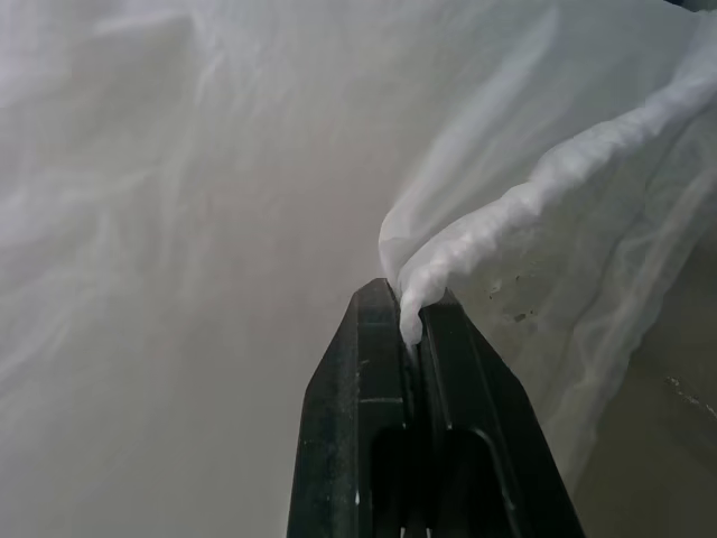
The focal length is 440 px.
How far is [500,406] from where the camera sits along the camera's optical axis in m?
0.061

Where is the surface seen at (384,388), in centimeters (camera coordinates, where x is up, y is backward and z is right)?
(-1.7, -6.2, 0.4)

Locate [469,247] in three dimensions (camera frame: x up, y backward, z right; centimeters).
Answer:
(0.4, -8.1, 2.0)

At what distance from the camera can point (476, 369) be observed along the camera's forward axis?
0.065 m

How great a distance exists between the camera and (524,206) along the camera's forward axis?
0.289 ft

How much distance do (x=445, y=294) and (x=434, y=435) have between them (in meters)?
0.027

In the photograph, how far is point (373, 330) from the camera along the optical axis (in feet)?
0.236

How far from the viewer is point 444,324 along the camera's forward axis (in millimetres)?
72

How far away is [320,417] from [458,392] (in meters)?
0.020

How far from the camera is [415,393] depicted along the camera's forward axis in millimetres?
67

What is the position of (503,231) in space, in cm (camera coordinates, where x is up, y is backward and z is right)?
(0.8, -8.7, 2.8)

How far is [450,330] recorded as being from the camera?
0.233 ft

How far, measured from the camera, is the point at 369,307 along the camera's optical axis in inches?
3.02

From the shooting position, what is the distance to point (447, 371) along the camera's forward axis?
64 mm
